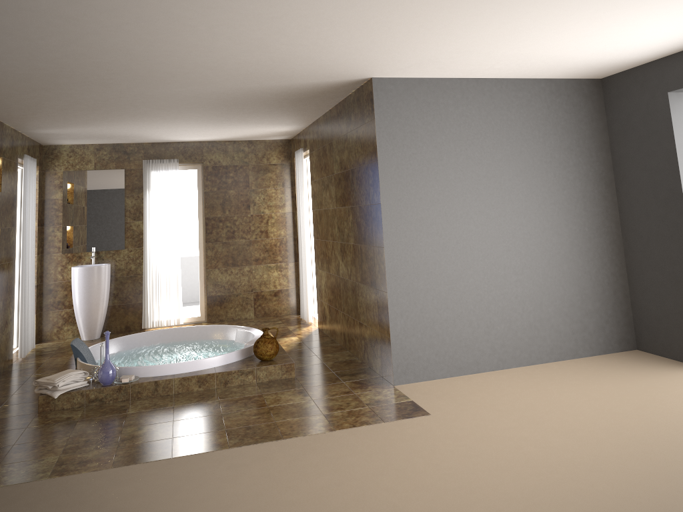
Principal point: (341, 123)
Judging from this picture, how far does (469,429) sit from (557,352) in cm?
177

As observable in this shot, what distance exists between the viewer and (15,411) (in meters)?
4.49

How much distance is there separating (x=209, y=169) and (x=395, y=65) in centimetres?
441

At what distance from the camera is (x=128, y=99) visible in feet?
17.1

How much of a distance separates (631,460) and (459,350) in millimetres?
1803

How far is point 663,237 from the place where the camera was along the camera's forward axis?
4873mm

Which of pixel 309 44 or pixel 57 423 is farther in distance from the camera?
pixel 57 423

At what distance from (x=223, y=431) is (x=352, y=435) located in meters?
0.87

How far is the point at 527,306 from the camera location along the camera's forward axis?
4.96 meters

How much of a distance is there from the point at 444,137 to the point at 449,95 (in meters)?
0.39

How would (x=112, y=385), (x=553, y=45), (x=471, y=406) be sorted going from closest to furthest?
(x=471, y=406) → (x=553, y=45) → (x=112, y=385)

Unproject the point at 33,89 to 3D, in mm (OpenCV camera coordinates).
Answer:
(-2483, -272, 4640)

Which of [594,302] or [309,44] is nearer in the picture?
[309,44]

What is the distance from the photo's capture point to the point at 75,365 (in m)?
5.26

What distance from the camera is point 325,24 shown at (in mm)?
3477

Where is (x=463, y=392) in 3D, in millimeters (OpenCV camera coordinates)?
(911, 2001, 4289)

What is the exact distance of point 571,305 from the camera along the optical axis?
508cm

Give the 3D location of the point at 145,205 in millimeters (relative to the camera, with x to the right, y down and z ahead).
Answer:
(-2662, 1118, 7837)

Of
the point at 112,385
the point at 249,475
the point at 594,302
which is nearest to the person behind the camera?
the point at 249,475

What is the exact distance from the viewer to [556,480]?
2.86 meters

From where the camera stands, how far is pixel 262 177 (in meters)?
8.35

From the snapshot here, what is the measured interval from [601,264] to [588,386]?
129 cm

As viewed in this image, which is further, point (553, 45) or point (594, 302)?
point (594, 302)
